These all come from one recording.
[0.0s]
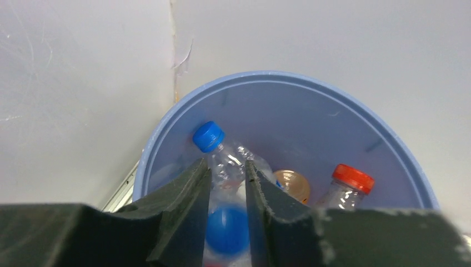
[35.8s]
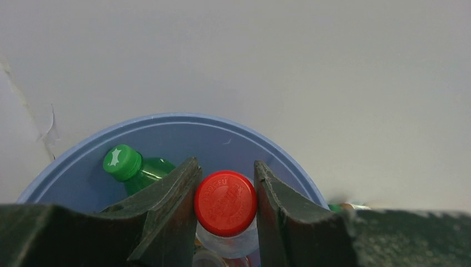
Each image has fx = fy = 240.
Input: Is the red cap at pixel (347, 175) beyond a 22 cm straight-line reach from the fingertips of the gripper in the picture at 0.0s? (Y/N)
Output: N.
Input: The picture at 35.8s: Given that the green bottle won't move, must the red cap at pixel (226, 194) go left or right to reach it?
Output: Left.
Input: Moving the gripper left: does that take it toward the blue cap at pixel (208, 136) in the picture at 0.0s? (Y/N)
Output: Y.
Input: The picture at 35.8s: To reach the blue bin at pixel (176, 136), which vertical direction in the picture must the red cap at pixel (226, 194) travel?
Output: Up.
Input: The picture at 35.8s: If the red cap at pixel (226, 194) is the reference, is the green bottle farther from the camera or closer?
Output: Farther.
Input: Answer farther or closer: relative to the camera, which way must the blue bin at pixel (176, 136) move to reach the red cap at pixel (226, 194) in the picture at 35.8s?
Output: Closer.
